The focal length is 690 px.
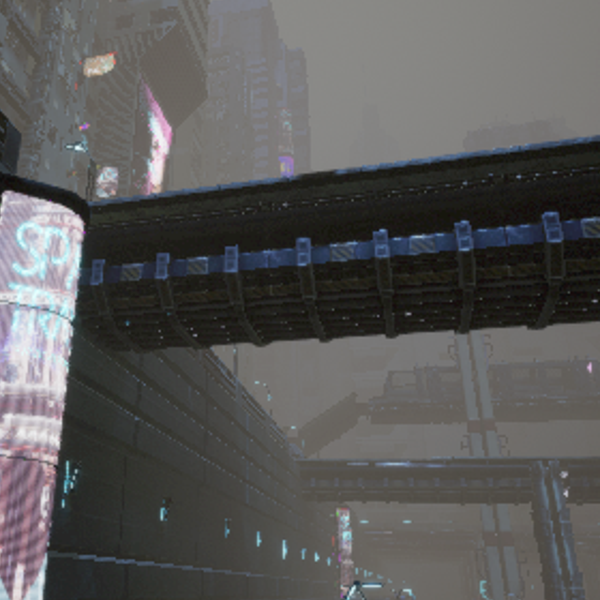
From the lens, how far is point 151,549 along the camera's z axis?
1714cm

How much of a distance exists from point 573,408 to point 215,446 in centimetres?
4887

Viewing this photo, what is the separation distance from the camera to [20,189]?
33.5 ft

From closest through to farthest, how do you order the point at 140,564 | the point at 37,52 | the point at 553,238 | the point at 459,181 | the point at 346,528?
1. the point at 553,238
2. the point at 459,181
3. the point at 140,564
4. the point at 37,52
5. the point at 346,528

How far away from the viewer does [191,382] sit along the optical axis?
2119cm

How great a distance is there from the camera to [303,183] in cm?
1244

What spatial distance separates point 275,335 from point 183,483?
26.5 ft

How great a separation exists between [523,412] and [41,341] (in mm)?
59389

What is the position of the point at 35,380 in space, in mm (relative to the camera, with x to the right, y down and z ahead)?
(-4681, 1417, 11573)

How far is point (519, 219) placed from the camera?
487 inches

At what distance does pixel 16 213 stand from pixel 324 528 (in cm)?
4269

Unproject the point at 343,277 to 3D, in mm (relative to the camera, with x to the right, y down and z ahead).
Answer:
(696, -431, 12559)

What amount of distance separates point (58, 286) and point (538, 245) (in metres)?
8.41

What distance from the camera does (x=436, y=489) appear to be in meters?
39.6

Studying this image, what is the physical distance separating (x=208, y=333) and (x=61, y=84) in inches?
1300

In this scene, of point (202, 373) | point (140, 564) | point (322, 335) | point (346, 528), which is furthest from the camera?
point (346, 528)

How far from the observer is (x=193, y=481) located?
68.0ft

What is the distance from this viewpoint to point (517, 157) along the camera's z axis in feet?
39.5

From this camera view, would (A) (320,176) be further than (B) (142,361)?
No

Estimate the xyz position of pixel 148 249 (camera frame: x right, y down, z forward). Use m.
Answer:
(-2.98, -0.99, 13.02)

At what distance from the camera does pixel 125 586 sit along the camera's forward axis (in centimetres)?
1502

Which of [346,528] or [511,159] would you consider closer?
[511,159]

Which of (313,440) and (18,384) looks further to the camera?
(313,440)
